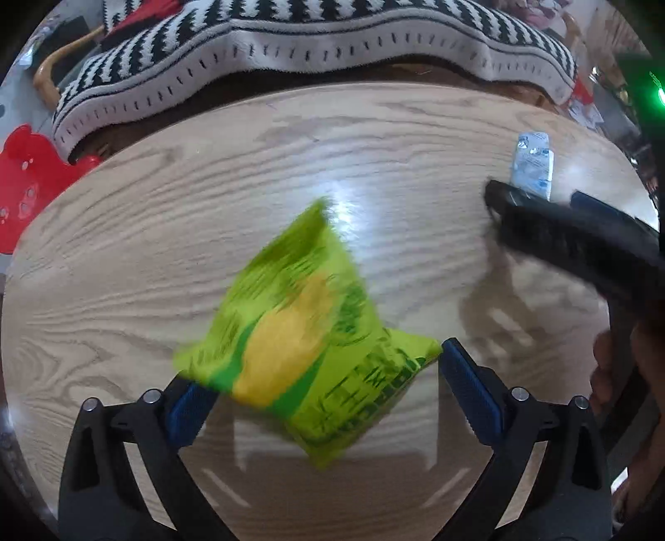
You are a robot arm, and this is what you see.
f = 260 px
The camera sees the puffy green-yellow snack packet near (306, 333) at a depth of 3 inches.
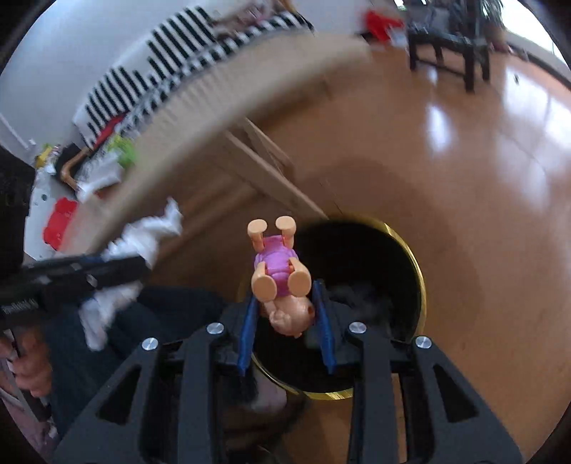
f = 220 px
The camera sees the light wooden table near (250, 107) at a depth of 8 inches.
